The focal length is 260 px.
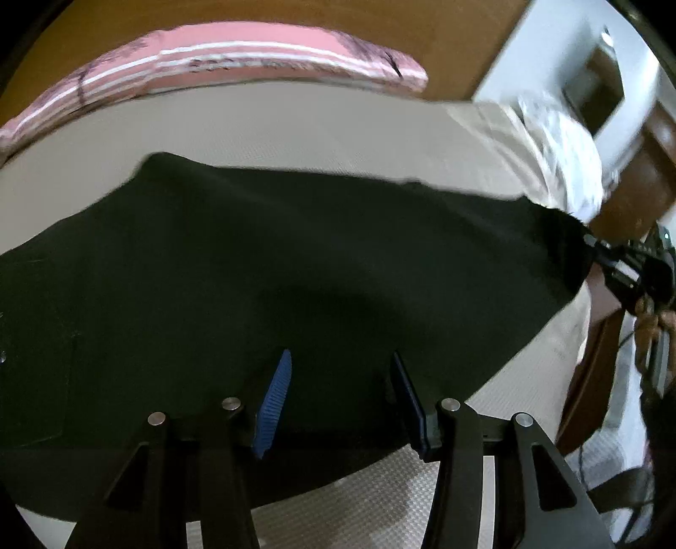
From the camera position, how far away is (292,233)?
0.528 ft

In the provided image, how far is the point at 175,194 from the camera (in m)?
0.147

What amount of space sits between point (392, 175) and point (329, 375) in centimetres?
22.9

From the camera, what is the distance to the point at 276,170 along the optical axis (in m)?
0.202

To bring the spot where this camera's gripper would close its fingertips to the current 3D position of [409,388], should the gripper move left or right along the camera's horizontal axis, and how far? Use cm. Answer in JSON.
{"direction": "right", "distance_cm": 2.6}

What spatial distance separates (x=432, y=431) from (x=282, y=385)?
0.062 m

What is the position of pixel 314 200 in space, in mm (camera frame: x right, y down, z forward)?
(-19, -65, 194)

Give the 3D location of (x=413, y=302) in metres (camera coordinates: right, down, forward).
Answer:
(0.049, 0.011, 0.164)

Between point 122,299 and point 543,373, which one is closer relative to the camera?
point 122,299

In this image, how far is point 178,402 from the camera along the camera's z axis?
10.0 centimetres

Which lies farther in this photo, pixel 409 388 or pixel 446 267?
pixel 446 267

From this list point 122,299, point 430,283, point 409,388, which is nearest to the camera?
point 409,388

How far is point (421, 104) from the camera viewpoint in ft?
1.559

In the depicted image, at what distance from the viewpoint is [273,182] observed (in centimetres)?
19.3

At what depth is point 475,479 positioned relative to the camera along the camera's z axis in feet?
0.139

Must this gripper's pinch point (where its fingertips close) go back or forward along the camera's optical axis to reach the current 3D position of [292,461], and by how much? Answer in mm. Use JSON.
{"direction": "back", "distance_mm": 28}

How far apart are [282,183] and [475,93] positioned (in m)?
0.901

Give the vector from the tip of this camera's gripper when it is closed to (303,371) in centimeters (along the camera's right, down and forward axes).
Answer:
(-1.8, 0.9, -0.4)

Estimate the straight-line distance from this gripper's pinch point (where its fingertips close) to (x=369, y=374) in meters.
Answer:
0.023

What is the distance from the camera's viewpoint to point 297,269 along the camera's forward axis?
15.1 centimetres

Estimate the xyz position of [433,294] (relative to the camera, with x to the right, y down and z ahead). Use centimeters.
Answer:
(6.7, 0.7, 17.4)

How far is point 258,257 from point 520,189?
547 mm

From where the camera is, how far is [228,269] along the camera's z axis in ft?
0.461

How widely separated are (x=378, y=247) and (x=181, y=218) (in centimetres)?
13.8

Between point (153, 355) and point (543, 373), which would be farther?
point (543, 373)

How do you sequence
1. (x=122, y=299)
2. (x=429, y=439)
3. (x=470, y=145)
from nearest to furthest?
(x=429, y=439) < (x=122, y=299) < (x=470, y=145)

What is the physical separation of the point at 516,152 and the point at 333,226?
0.835 m
